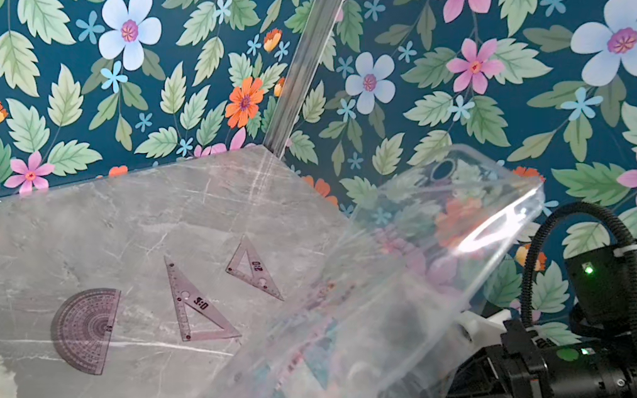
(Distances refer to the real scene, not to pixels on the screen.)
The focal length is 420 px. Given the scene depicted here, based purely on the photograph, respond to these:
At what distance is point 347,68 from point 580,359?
53.7cm

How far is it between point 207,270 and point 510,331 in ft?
1.06

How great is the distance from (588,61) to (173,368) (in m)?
0.59

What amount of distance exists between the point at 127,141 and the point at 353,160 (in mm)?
404

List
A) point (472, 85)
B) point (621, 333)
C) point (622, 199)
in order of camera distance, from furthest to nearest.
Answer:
point (472, 85)
point (622, 199)
point (621, 333)

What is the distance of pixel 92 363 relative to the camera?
0.35 m

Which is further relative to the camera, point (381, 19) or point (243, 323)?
point (381, 19)

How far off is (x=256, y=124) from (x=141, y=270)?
1.358 ft

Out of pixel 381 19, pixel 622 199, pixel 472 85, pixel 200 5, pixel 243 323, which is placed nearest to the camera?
pixel 243 323

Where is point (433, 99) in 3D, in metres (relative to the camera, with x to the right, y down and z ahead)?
(0.163, -0.137, 0.716)

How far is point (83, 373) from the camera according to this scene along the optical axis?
335mm

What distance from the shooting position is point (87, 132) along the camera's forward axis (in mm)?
521

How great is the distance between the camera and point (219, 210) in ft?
2.01

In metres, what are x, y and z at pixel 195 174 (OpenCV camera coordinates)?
(-0.198, -0.035, 0.649)

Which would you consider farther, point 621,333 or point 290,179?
point 290,179

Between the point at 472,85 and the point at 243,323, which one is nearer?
the point at 243,323

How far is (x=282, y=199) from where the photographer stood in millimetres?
706

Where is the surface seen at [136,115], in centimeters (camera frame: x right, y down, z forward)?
(-26.2, -11.1, 57.3)

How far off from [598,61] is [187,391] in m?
0.60

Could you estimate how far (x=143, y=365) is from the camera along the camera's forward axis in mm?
369

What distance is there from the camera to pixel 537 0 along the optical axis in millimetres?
629

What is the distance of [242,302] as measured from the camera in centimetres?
49.1

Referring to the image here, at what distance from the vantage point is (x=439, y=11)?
27.06 inches
